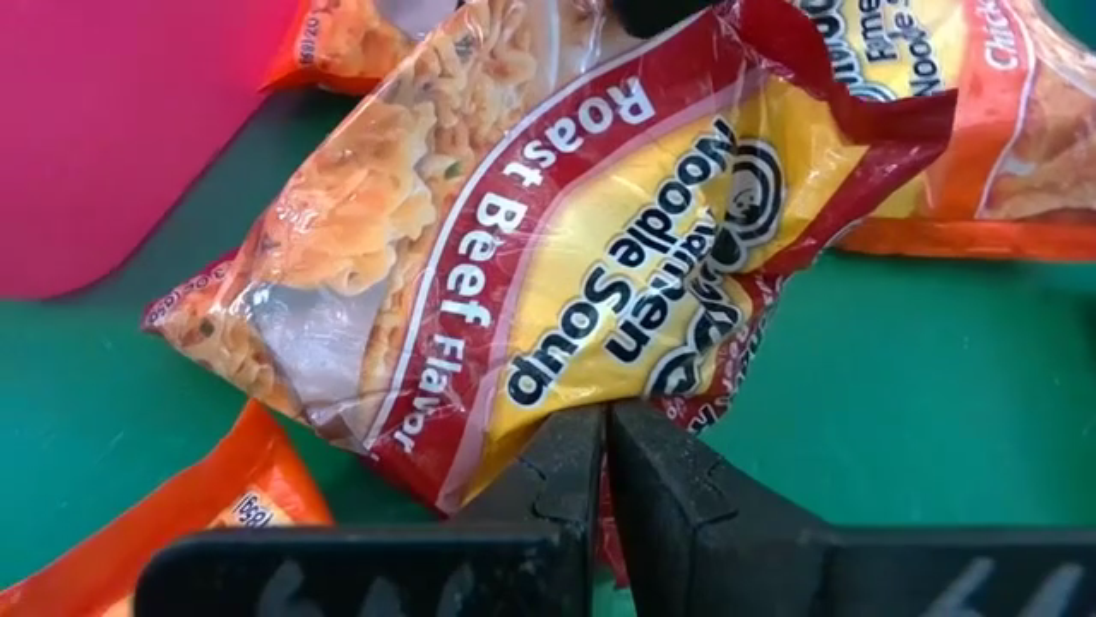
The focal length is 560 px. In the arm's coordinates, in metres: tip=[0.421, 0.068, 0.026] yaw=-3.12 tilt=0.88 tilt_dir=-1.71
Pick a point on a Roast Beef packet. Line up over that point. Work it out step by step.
Roast Beef packet: pixel (565, 257)
Where the gripper would land: (604, 410)
Offset right in the image ≈ -0.012 m
Offset up in the image ≈ 0.020 m
Image right, in the arm's axes = (cos(yaw), sin(yaw)) = (cos(-3.12), sin(-3.12)) = (-1.000, -0.022)
Image up, in the arm's axes = (-sin(yaw), cos(yaw)) = (0.022, -1.000)
Move = offset right × image right + offset up × image up = -0.012 × (-1.000, -0.022) + 0.020 × (0.022, -1.000) = (0.012, -0.020) m
New position = tip + move = (0.421, 0.068) + (0.012, -0.020) = (0.433, 0.048) m
Distance to move = √(0.012² + (-0.020)²) = 0.023 m
Lined up already (within 0.02 m)? 0.023 ≥ 0.02, so no
